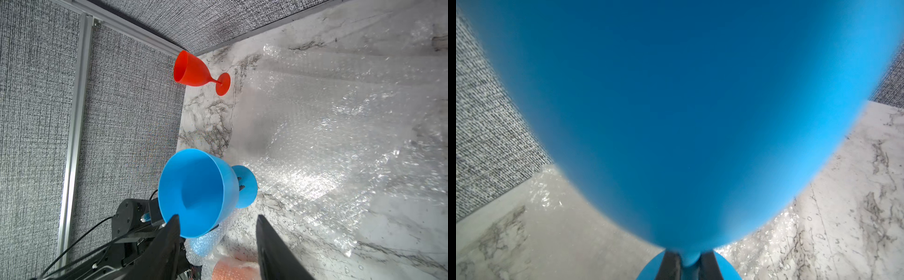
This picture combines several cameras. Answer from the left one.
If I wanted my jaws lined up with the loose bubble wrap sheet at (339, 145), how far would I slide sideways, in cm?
right by 22.1 cm
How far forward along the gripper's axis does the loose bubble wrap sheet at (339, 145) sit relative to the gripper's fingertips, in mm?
roughly 191 mm
